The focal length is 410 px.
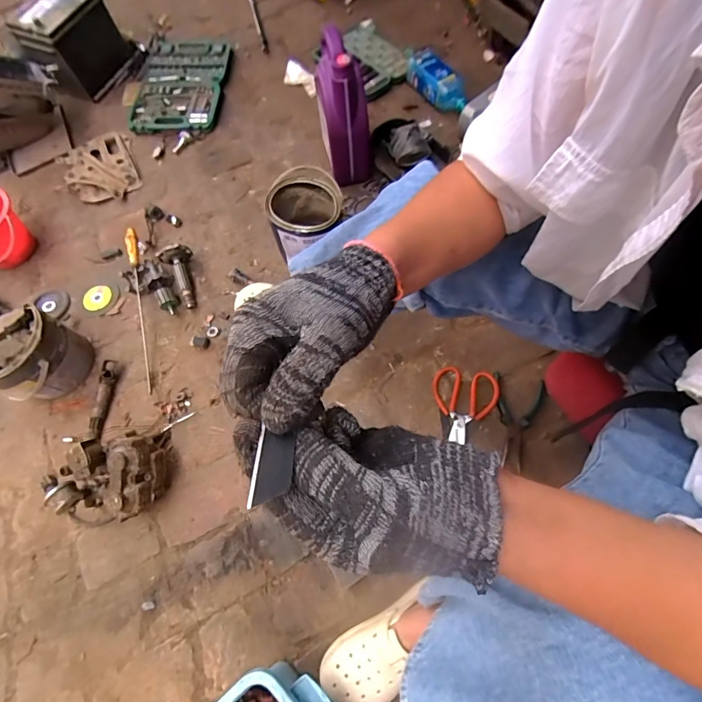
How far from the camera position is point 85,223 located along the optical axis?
101.4 centimetres

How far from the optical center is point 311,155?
1.088m

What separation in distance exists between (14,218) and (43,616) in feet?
2.613

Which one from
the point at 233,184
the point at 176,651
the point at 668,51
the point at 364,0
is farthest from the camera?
the point at 364,0

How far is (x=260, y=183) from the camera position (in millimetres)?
1056

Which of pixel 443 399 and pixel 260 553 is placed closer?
pixel 260 553

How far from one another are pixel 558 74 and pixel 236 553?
0.792m

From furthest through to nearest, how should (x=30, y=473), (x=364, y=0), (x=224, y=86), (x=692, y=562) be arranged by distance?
(x=364, y=0) → (x=224, y=86) → (x=30, y=473) → (x=692, y=562)

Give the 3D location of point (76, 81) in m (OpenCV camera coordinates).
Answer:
(-0.760, -0.749, 1.124)

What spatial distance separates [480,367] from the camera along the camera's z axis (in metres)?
0.834

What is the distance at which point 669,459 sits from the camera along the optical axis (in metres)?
0.365

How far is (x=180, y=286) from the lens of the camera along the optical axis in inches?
35.73

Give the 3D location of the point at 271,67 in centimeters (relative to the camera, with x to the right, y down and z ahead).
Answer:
(-24.1, -86.1, 122.5)

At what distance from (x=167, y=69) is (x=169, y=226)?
0.562 m

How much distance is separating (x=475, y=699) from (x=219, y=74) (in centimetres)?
146.9

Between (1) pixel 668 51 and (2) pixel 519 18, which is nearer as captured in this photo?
(1) pixel 668 51

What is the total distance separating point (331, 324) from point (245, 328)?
0.147 ft

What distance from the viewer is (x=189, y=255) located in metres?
0.948

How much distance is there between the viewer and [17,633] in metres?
0.705

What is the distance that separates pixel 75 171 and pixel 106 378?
58.3 cm

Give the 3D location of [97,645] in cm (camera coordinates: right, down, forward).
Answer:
(-42.6, 49.6, 69.9)

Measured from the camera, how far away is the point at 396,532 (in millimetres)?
185

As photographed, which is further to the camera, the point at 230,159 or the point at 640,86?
the point at 230,159
